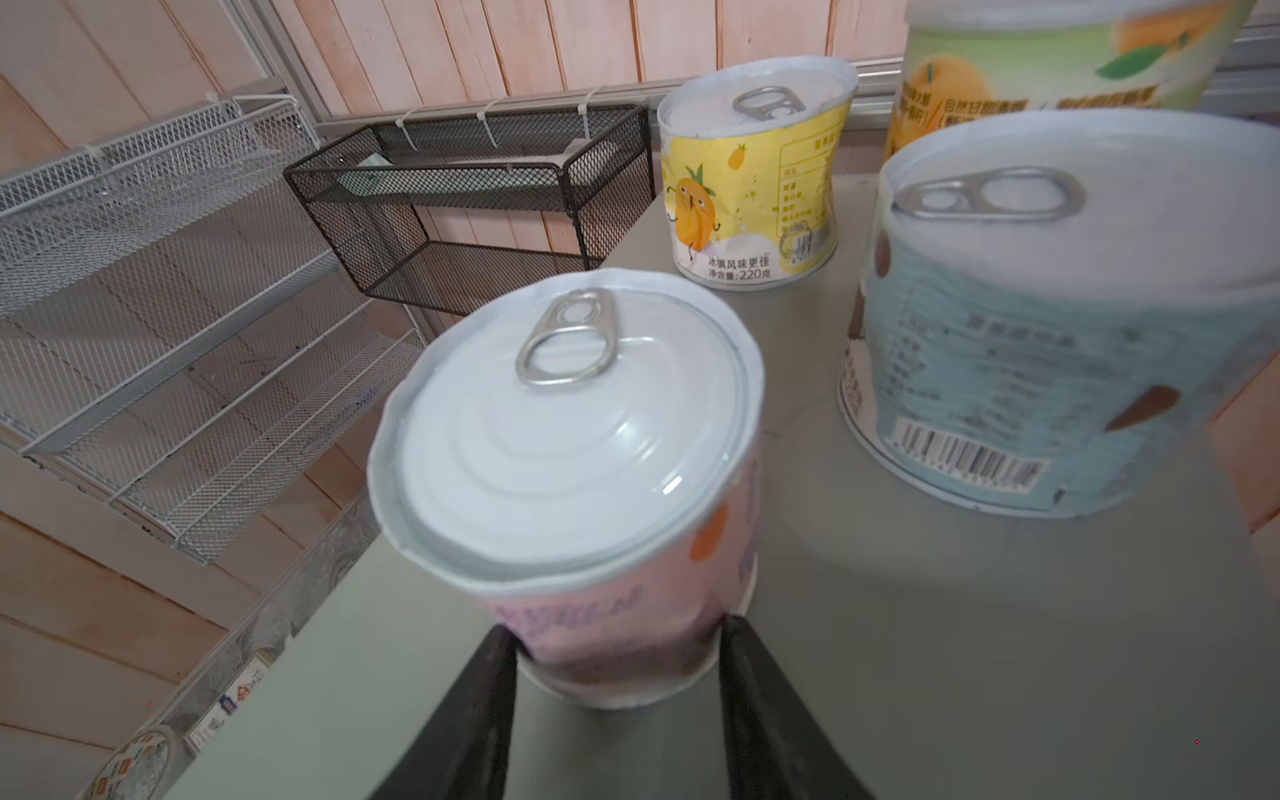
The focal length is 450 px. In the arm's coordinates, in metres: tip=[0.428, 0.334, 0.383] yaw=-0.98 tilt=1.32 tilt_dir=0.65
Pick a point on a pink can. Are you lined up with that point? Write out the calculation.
Pink can: at (567, 454)
Spot straight below the gripper: (603, 647)
Gap right in the image ≈ 0.003 m
Gap up in the image ≈ 0.012 m
Image right, in the arm's axes = (cos(yaw), sin(yaw)) = (cos(-0.98), sin(-0.98)) = (0.557, -0.830)
Image up, in the arm's axes = (-sin(yaw), cos(yaw)) = (0.830, 0.557)
Move = gap right · image right + gap up · image up = 0.003 · (0.557, -0.830) + 0.012 · (0.830, 0.557) = (0.012, 0.004) m
New position = tip + move = (0.428, 0.334) + (0.012, 0.004) = (0.440, 0.338) m
Distance to move = √(0.012² + 0.004²) = 0.013 m
Lined up (within 0.02 m)? 0.013 < 0.02, so yes
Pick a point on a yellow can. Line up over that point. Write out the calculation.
Yellow can: at (753, 121)
Spot straight below the gripper: (603, 647)
Gap right in the image ≈ 0.067 m
Gap up in the image ≈ 0.143 m
Image right, in the arm's axes = (cos(yaw), sin(yaw)) = (cos(-0.98), sin(-0.98)) = (0.557, -0.830)
Image up, in the arm's axes = (-sin(yaw), cos(yaw)) = (0.830, 0.557)
Move = gap right · image right + gap up · image up = 0.067 · (0.557, -0.830) + 0.143 · (0.830, 0.557) = (0.156, 0.024) m
New position = tip + move = (0.428, 0.334) + (0.156, 0.024) = (0.584, 0.358) m
Distance to move = √(0.156² + 0.024²) = 0.158 m
Lined up before moving (within 0.02 m)? 0.158 ≥ 0.02, so no
